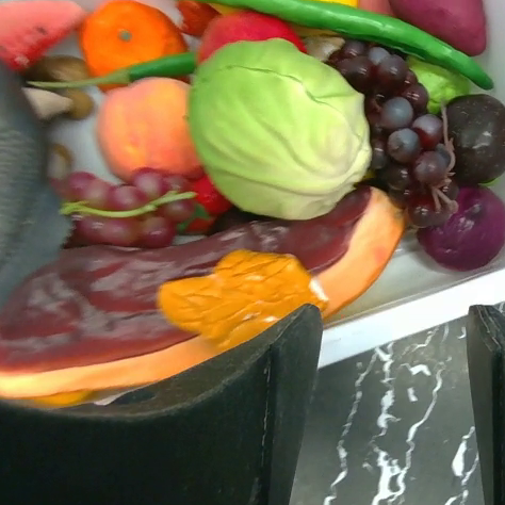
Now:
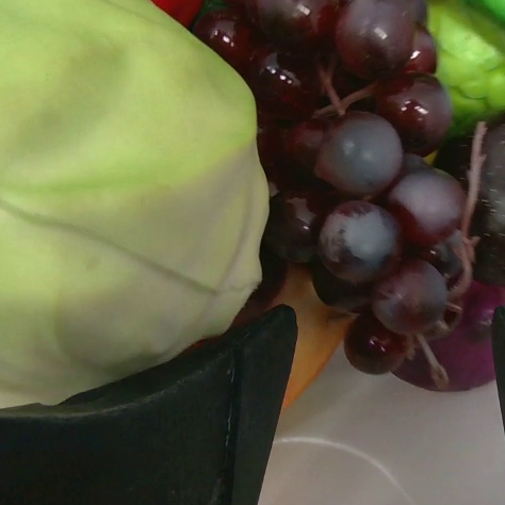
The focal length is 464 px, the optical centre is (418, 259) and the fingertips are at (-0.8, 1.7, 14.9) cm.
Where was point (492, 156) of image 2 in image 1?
[452, 113]
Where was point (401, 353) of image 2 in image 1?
[433, 211]
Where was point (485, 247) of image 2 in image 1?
[459, 154]
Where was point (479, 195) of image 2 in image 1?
[450, 129]
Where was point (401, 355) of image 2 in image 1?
[433, 213]
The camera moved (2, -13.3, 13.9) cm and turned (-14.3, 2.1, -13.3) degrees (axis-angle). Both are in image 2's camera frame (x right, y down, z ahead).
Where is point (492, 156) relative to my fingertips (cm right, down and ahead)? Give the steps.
In image 1: (452, 113)
Lens distortion: small
Without the rotation = (452, 113) rotated by (14.3, -2.1, 13.3) degrees = (489, -15)
Shift in y = -15 − 156 = -171 px
Pixels from centre = -15 − 259 = -274 px
Depth = (focal length × move down − pixels from centre × move ahead) / shift = (464 × (-13.3) − (-274) × 13.9) / (-171) = (-6171.2 − (-3808.6)) / (-171) = -2362.6 / (-171) = 13.8 cm
Right of the camera = (x − centre x) × depth / focal length = (492 − 418) × 13.8 / 464 = 2.2 cm
Down from the camera = (y − centre y) × depth / focal length = (156 − 259) × 13.8 / 464 = -3.1 cm
Offset = (right, down, depth) − fingertips = (2.2, -3.1, 13.8) − (-0.8, 1.7, 14.9) = (3.0, -4.8, -1.1) cm
Would the fingertips close on that exact spot? no
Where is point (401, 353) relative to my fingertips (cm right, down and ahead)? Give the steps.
In image 1: (433, 211)
Lens distortion: small
Without the rotation = (433, 211) rotated by (14.3, -2.1, 13.3) degrees = (442, 93)
Shift in y = 93 − 353 = -260 px
Pixels from centre = 93 − 259 = -166 px
Depth = (focal length × move down − pixels from centre × move ahead) / shift = (464 × (-13.3) − (-166) × 13.9) / (-260) = (-6171.2 − (-2307.4)) / (-260) = -3863.8 / (-260) = 14.9 cm
Right of the camera = (x − centre x) × depth / focal length = (401 − 418) × 14.9 / 464 = -0.5 cm
Down from the camera = (y − centre y) × depth / focal length = (353 − 259) × 14.9 / 464 = 3.0 cm
Offset = (right, down, depth) − fingertips = (-0.5, 3.0, 14.9) − (-0.8, 1.7, 14.9) = (0.3, 1.3, 0.0) cm
Would the fingertips close on that exact spot? yes
